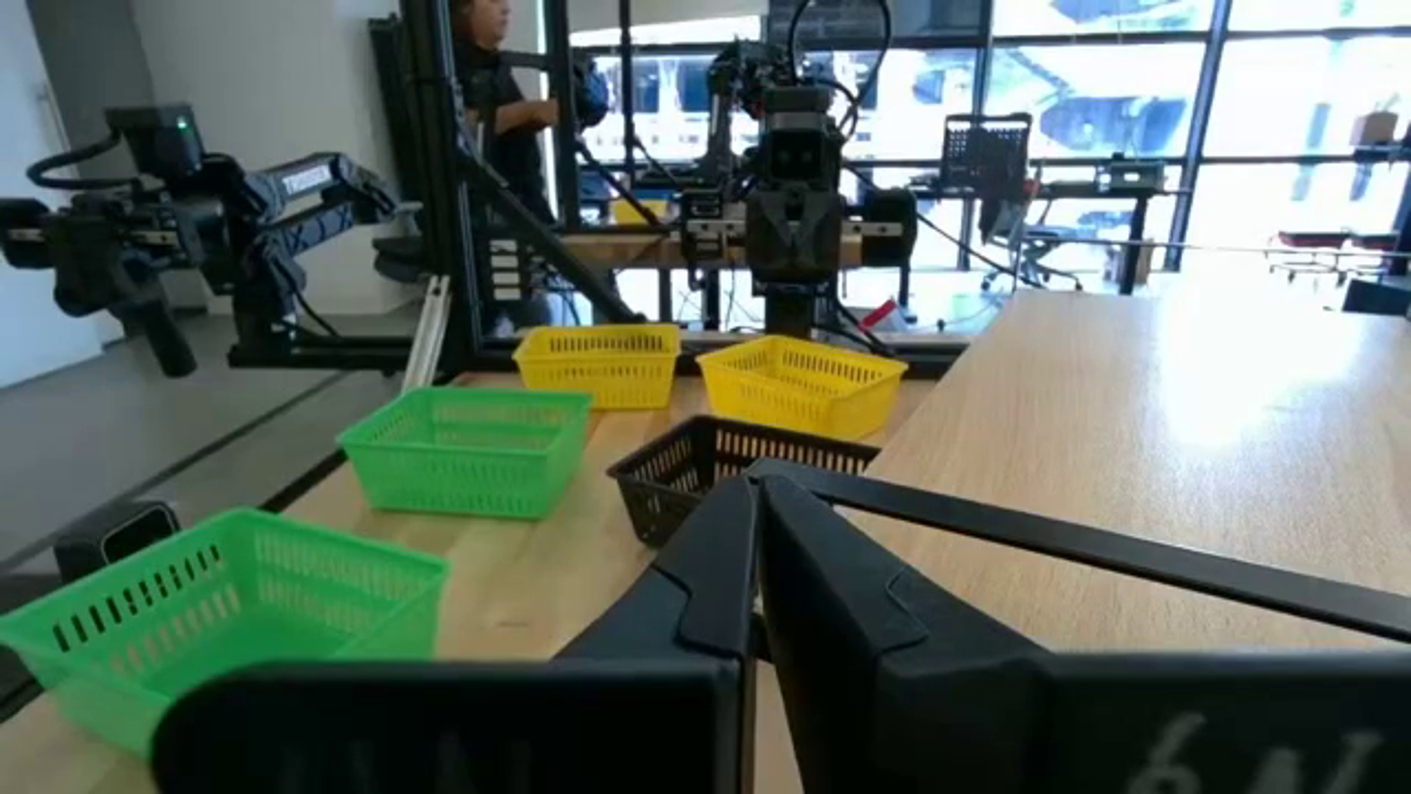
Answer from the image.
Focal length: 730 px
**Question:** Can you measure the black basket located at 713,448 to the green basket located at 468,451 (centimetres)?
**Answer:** approx. 16.6 centimetres

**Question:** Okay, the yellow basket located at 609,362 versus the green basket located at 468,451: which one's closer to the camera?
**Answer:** the green basket

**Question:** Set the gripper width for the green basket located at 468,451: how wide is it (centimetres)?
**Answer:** approx. 15.7 centimetres

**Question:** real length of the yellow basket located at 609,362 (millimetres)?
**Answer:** approx. 141 millimetres

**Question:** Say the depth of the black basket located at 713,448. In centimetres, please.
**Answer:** approx. 51.4 centimetres

